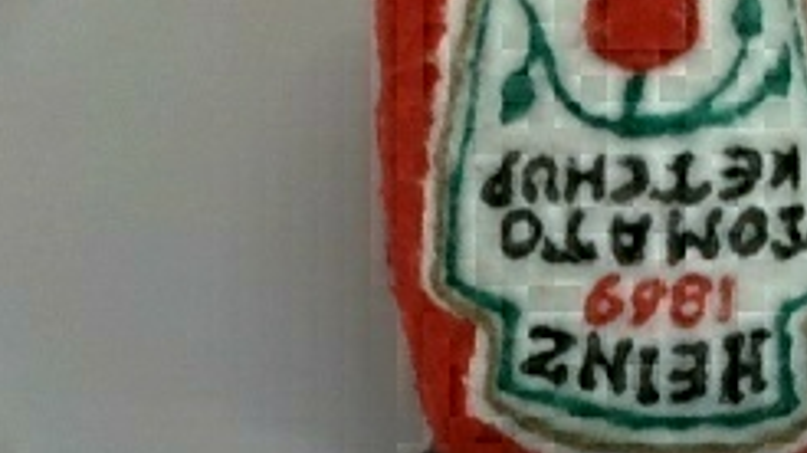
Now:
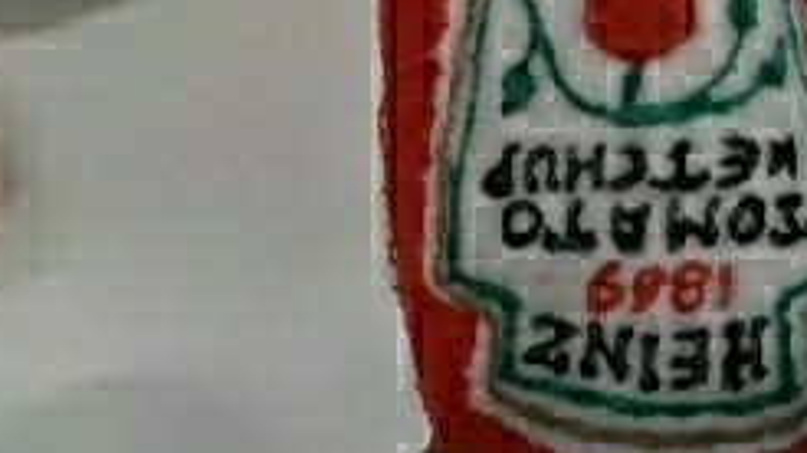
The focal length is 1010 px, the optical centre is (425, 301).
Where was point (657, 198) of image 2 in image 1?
moved
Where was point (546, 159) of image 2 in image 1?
moved
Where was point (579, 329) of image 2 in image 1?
moved
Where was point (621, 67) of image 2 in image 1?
moved
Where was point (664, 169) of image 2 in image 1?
moved
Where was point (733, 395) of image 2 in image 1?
moved
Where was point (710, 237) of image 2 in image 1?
moved
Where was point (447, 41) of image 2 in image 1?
moved
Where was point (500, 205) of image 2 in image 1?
moved
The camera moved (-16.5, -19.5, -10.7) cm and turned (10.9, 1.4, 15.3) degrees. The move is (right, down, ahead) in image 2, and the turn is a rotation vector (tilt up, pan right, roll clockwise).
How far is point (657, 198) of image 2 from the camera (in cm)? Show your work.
Match in image 1: it moved, so can't triangulate
Depth by eye ≈ 13.4 cm
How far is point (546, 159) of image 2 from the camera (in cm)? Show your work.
Match in image 1: it moved, so can't triangulate
Depth by eye ≈ 13.3 cm
